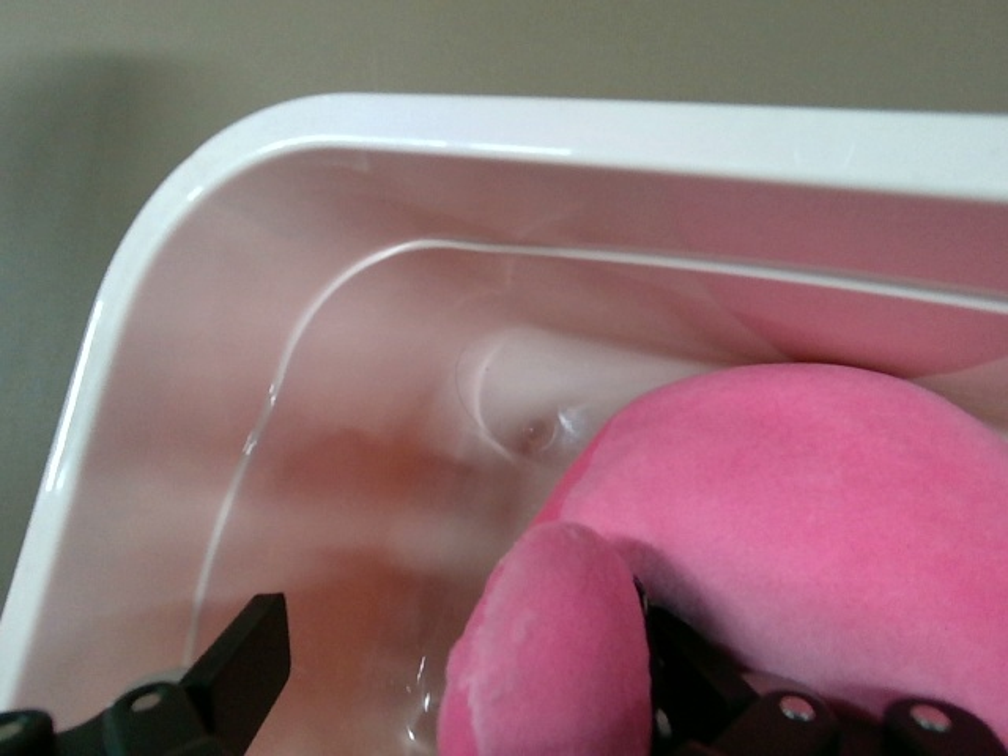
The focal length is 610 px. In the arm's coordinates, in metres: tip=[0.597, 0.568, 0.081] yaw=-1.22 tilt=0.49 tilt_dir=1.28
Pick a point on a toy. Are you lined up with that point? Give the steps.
Toy: at (819, 504)
Spot straight below the gripper: (555, 566)
Offset right in the picture ~ 0.087 m
Offset up in the picture ~ 0.027 m
Picture right, in the arm's axes = (cos(yaw), sin(yaw)) = (cos(-1.22), sin(-1.22)) = (0.344, -0.939)
Picture up, in the arm's axes = (-sin(yaw), cos(yaw)) = (0.939, 0.344)
Move = offset right * picture right + offset up * picture up = 0.087 * (0.344, -0.939) + 0.027 * (0.939, 0.344) = (0.055, -0.072) m
Target = tip + move = (0.597, 0.568) + (0.055, -0.072) = (0.652, 0.496) m
Distance to move = sqrt(0.055**2 + (-0.072)**2) = 0.091 m
Lined up (within 0.02 m)? 0.091 >= 0.02, so no
